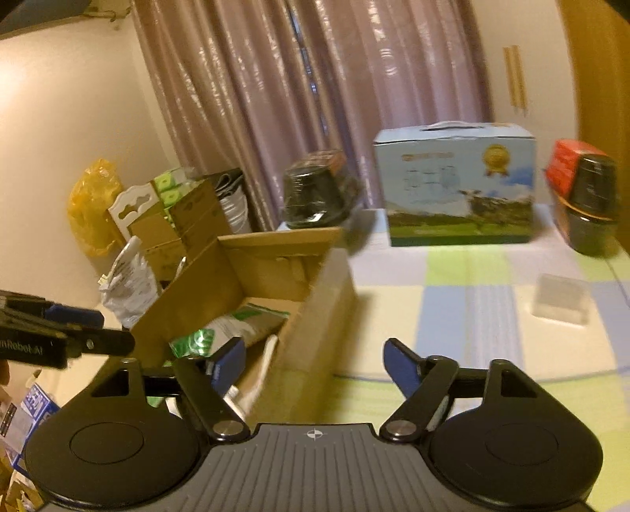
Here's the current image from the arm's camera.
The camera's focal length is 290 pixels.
**what is distance of the point at (387, 60) to the camera**
Depth: 106.1 centimetres.

**Locate an open cardboard box with one point.**
(331, 284)

**I'd like the distance from the camera to the dark domed container at pixel (315, 193).**
Estimated at 47.5 centimetres.

**At which pixel can you see the blue milk carton, and how far away, in centimetres?**
(457, 185), 42.1 centimetres

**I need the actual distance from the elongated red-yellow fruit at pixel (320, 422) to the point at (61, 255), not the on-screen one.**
I can't answer that: there isn't an elongated red-yellow fruit in the photo.

